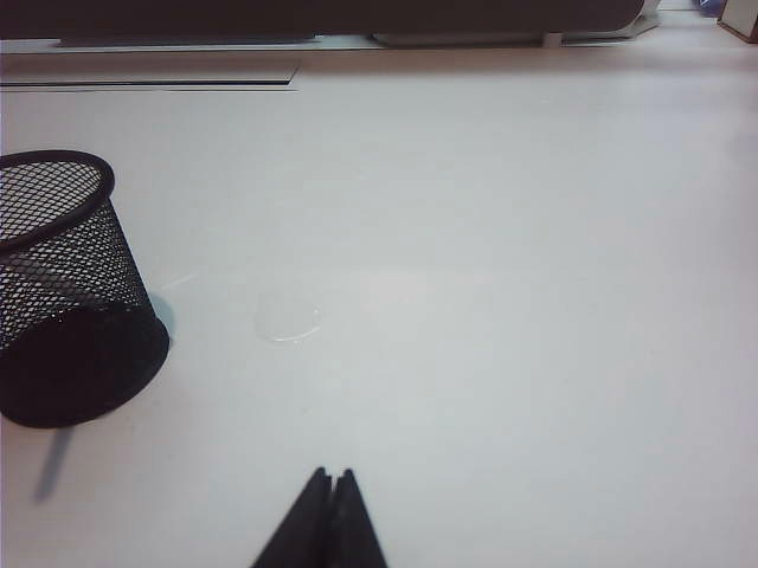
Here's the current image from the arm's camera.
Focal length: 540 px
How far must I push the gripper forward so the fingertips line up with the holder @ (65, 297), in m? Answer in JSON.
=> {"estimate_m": 0.13}
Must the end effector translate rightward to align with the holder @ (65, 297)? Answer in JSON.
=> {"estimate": false}
